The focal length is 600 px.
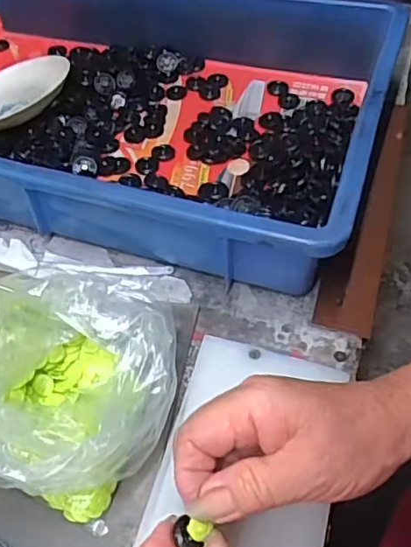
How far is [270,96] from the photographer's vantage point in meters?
0.544

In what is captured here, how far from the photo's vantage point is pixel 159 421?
329 mm

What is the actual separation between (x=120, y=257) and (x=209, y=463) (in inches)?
8.25

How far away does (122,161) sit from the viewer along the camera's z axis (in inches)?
19.58

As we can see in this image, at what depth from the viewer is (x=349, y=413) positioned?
0.863 ft

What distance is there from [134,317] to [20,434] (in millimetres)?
102

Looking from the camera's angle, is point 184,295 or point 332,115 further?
point 332,115

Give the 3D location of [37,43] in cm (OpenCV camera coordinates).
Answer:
(-17.7, -24.2, 61.0)

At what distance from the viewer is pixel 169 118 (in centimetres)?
53.3

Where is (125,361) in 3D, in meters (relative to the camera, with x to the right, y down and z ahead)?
(-0.048, 0.052, 0.350)

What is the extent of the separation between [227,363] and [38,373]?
0.390 ft

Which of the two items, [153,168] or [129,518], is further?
[153,168]

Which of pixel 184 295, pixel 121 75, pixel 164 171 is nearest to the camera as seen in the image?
pixel 184 295

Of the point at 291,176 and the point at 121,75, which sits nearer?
the point at 291,176

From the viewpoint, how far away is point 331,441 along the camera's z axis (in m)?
0.256

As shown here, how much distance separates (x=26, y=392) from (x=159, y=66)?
35.0 cm

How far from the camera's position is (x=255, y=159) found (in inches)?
19.47

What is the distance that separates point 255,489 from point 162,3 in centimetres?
46.7

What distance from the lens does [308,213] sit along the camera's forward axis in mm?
430

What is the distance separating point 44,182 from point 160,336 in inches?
5.14

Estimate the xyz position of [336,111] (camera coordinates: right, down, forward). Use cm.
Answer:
(11.0, -13.9, 52.0)

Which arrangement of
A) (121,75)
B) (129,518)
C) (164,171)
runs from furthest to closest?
1. (121,75)
2. (164,171)
3. (129,518)

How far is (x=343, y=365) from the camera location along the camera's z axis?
1.263 ft
